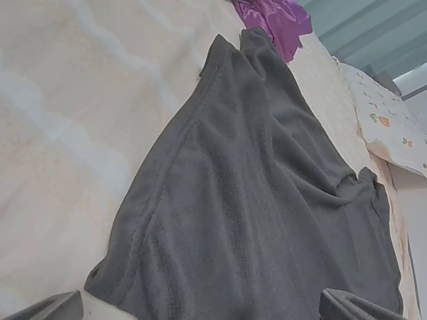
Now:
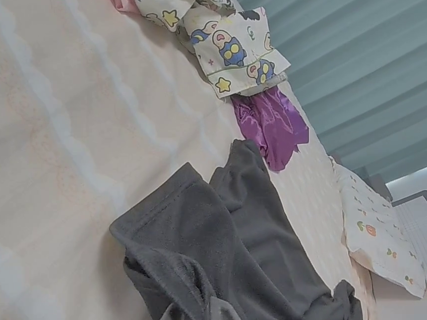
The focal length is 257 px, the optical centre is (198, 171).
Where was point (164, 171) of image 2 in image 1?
[189, 50]
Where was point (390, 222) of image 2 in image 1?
[401, 114]
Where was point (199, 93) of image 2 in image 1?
out of view
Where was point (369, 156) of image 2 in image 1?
[372, 54]
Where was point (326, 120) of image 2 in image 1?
[322, 22]
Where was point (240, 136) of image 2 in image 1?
[246, 27]
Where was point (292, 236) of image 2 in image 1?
[313, 118]
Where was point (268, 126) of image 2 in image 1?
[271, 16]
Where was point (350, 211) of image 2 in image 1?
[361, 105]
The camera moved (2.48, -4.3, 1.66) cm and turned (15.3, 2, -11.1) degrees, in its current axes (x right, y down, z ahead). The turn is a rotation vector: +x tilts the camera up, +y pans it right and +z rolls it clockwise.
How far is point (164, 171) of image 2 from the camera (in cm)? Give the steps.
Match in image 1: (189, 50)
Lens distortion: too large to triangulate
Depth ≈ 21.2 cm
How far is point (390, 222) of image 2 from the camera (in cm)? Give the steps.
Match in image 1: (401, 114)
Lens distortion: too large to triangulate
Depth ≈ 92.2 cm
